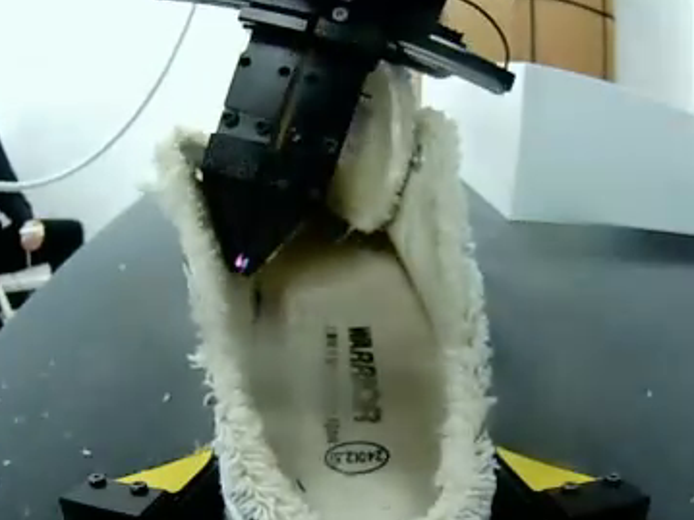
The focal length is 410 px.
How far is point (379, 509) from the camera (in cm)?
9.3
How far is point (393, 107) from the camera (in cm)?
12.9
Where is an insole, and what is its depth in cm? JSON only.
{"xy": [312, 343], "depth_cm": 14.0}
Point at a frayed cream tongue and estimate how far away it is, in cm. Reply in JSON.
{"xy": [372, 169], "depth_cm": 14.1}
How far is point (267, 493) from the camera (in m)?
0.08
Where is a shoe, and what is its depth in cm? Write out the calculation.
Position in the image: (308, 453)
Edge pixels: (208, 379), (487, 324)
Size in pixels = sqrt((487 - 208)**2 + (379 - 324)**2) = 284 px
Physical size ~ 7.3 cm
Distance = focal length * physical size / size in pixels = 410 * 7.3 / 284 = 10.5 cm
